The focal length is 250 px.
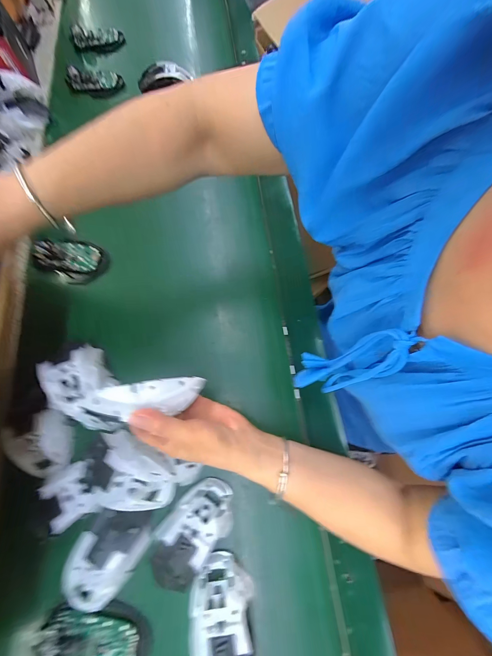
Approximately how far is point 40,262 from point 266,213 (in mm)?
373

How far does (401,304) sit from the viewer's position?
0.21 meters

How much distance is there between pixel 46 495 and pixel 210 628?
229 mm

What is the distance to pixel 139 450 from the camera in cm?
28.3

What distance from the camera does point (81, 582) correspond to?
25.9 centimetres

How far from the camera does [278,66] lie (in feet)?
0.67

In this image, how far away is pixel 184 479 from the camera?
294 millimetres

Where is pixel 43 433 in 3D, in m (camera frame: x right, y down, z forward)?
(-0.253, 0.134, 0.312)

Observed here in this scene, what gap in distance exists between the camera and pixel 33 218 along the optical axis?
0.24 meters

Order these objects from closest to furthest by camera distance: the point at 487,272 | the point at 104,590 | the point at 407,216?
the point at 487,272 → the point at 407,216 → the point at 104,590

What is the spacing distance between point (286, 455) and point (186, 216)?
40.6cm

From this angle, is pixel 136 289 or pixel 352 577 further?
pixel 136 289

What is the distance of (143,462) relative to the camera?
275 mm

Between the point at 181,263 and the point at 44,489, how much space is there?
1.248 ft

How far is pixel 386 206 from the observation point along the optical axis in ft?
0.65

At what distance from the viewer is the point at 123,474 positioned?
265 millimetres

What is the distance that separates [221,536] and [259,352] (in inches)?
11.68

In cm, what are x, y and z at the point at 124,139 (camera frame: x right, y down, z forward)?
(-10.7, -16.6, 23.9)

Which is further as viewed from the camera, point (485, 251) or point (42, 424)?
point (42, 424)

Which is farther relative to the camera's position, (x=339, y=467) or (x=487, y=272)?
(x=339, y=467)

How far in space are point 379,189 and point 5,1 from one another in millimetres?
972

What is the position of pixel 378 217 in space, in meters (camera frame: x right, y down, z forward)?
(0.104, -0.085, 0.202)

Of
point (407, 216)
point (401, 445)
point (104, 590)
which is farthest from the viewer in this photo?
point (104, 590)
